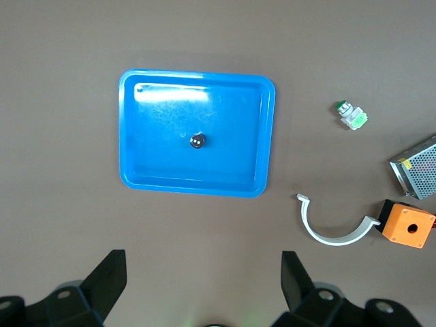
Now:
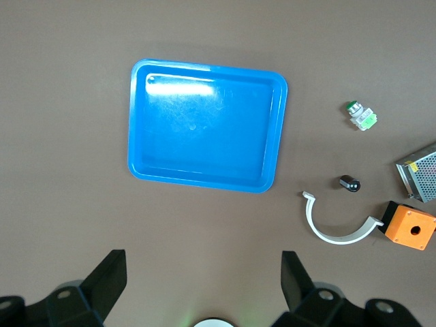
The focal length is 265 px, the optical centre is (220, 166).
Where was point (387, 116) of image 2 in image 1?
[377, 114]
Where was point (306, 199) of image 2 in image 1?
[301, 202]
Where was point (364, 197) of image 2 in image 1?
[360, 197]
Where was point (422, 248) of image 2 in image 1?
[421, 247]
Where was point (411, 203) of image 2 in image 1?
[407, 200]
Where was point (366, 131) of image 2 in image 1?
[357, 130]
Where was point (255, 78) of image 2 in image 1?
[243, 83]
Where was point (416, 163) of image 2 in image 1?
[409, 161]
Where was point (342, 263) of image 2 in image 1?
[341, 265]
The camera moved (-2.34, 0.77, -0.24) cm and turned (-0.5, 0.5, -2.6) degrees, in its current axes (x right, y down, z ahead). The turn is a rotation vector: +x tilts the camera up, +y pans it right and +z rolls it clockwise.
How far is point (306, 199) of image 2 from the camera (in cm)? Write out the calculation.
Same point in image 1: (301, 202)
Lens distortion: small
Corrected for the turn = (301, 202) rotated by (0.5, -0.5, 2.6) degrees = (297, 203)
Parallax in x = 297 - 306 = -9 px, too small to triangulate
Depth by eye ≈ 62.9 cm
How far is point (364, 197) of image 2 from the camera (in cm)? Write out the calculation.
Same point in image 1: (360, 197)
Lens distortion: small
Corrected for the turn = (360, 197) rotated by (0.5, -0.5, 2.6) degrees = (355, 201)
Parallax in x = 355 - 364 = -9 px, too small to triangulate
Depth by eye ≈ 62.2 cm
